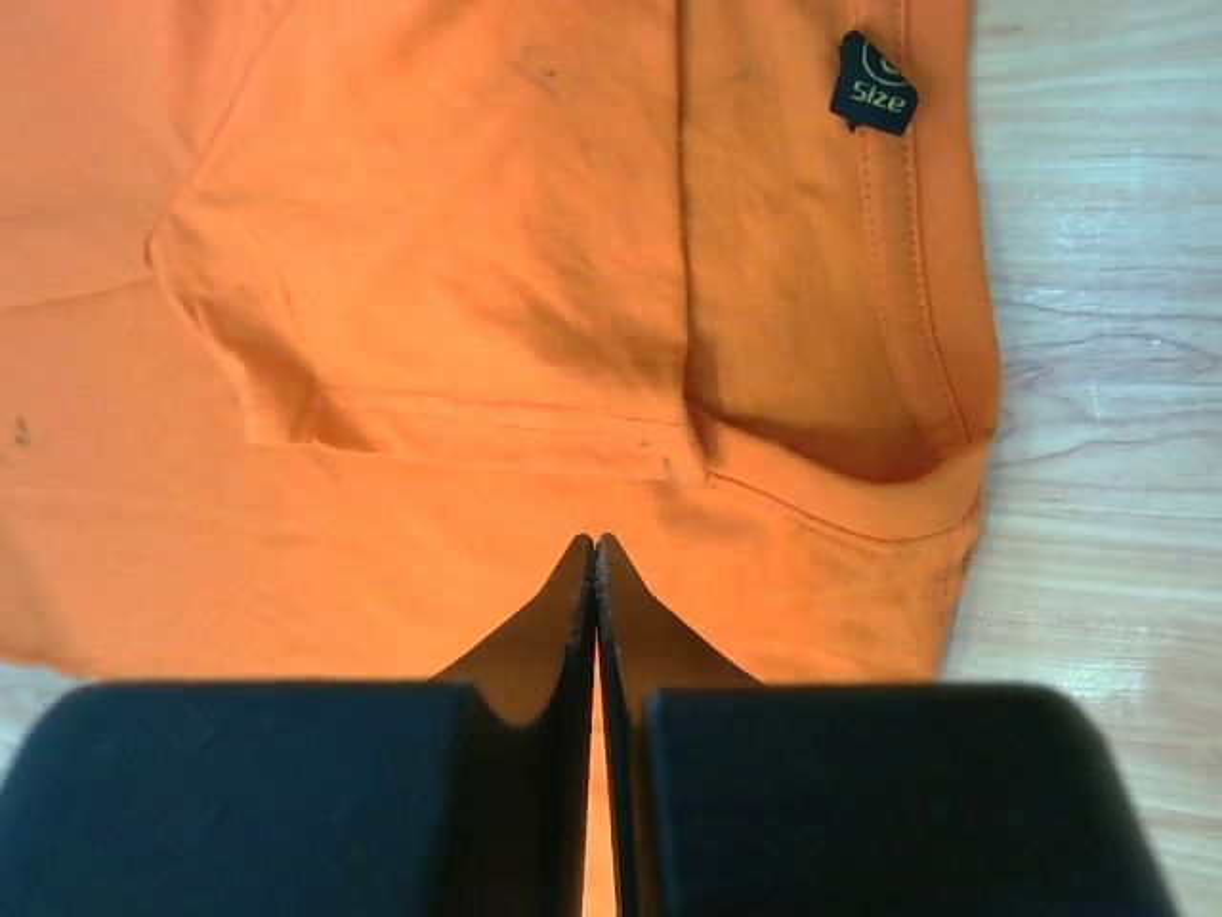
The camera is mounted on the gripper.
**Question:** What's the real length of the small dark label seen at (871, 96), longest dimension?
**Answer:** 1.7 cm

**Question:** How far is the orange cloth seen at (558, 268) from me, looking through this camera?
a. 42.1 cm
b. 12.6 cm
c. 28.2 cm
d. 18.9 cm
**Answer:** d

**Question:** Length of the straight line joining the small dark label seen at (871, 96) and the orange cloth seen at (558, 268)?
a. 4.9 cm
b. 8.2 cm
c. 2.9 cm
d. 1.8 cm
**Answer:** b

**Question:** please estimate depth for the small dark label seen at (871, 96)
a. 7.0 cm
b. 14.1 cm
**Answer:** b

